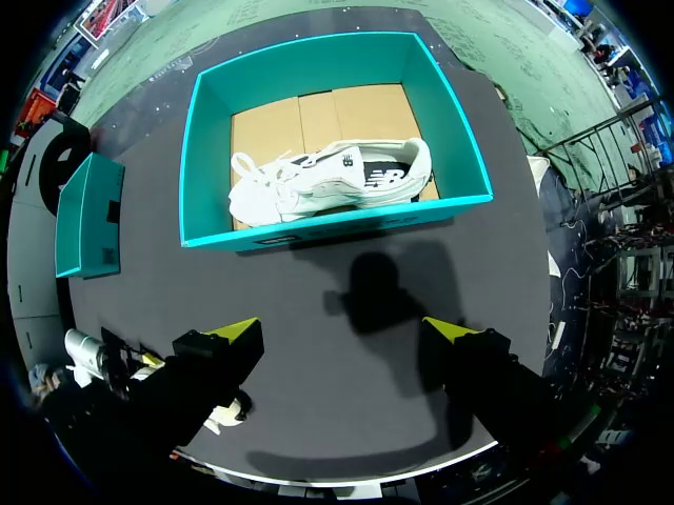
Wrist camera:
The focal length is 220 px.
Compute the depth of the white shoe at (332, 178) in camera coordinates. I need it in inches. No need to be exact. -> The camera is 9in from the white shoe at (332, 178).
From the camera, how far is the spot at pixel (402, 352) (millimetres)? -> Depth: 332mm.
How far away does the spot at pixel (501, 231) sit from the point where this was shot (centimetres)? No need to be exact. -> Roughly 34cm.
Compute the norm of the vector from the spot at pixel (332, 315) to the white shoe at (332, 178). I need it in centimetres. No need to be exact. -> ~21cm
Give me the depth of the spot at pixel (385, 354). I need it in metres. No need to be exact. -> It's roughly 0.33m from the lens.
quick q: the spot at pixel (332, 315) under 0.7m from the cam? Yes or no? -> Yes.
